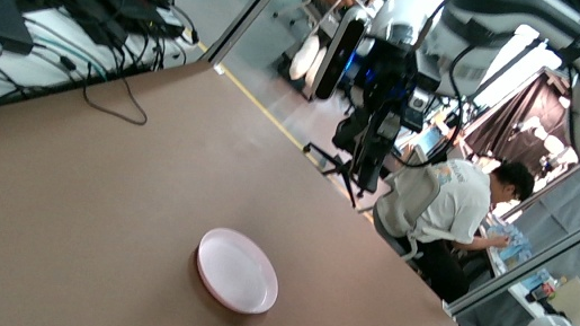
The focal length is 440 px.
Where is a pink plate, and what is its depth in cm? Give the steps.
Location: (235, 270)
Edges: (203, 238), (271, 306)
Size in the image = sqrt((271 - 203)^2 + (306 - 238)^2) = 96 px
Actual size: about 18.3 cm
Distance = focal length * actual size / size in the image = 440 * 18.3 / 96 = 83.9 cm
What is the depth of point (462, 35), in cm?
47.4
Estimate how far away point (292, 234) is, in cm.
110.2
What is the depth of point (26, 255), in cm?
57.1
